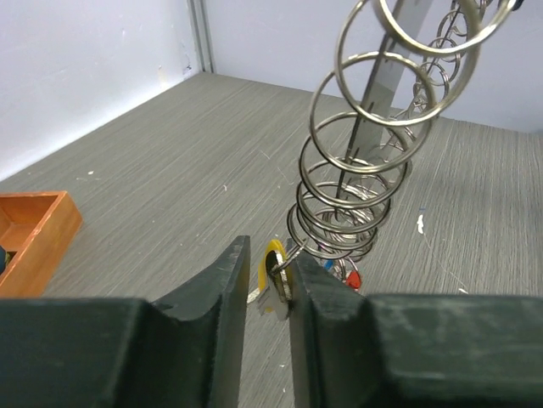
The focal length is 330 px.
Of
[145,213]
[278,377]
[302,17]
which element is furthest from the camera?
[302,17]

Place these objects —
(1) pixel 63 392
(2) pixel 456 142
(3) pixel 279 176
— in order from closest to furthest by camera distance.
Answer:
(1) pixel 63 392 → (3) pixel 279 176 → (2) pixel 456 142

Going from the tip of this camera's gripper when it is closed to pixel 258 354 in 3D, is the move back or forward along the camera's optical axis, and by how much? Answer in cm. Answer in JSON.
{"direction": "forward", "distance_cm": 13.0}

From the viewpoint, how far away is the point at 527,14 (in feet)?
1.59

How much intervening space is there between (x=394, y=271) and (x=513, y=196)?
0.678 feet

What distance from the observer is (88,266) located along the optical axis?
35.9 centimetres

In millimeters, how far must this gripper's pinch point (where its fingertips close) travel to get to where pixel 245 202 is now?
278

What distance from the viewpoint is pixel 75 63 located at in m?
0.56

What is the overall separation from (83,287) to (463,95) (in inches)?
25.64

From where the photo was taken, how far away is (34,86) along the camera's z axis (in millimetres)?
517

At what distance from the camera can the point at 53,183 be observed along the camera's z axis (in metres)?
0.48

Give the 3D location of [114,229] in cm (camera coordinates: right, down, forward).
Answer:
(-19.1, 2.9, 40.0)

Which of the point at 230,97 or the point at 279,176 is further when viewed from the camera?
the point at 230,97

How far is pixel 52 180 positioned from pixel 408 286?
49.5cm

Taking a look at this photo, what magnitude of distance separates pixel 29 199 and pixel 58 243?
2.77 inches

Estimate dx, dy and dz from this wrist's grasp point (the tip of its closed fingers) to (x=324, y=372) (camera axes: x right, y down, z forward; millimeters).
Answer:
(12, 14, -89)

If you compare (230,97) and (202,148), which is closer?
(202,148)

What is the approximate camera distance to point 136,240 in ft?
1.26

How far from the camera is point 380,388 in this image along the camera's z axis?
3.5cm

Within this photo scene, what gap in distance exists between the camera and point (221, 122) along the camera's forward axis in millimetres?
589

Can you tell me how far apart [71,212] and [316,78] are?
0.53m

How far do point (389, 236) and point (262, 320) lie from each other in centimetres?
17.1

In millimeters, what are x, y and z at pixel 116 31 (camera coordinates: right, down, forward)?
(-286, -320, 607)

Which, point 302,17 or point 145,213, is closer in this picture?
point 145,213

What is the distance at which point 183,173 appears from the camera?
47.9 cm

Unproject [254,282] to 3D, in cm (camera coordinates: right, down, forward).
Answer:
(-1.7, 7.7, 33.3)

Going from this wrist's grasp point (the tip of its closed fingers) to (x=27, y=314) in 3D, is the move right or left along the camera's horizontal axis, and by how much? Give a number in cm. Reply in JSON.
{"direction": "left", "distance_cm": 2.3}
